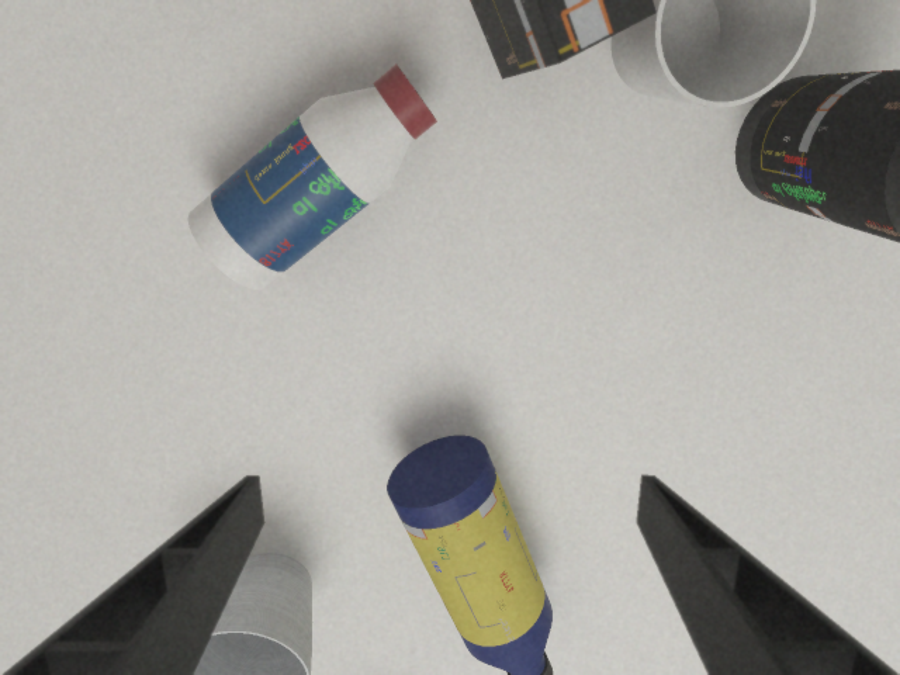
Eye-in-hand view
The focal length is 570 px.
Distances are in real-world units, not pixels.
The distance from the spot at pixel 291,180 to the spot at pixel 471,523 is 0.196 m.
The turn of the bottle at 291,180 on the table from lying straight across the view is 37 degrees.
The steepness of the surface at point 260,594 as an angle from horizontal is 80 degrees.
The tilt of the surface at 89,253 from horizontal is 0 degrees.
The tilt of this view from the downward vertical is 23 degrees.
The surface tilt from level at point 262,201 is 15 degrees.
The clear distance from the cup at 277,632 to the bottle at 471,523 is 0.082 m.
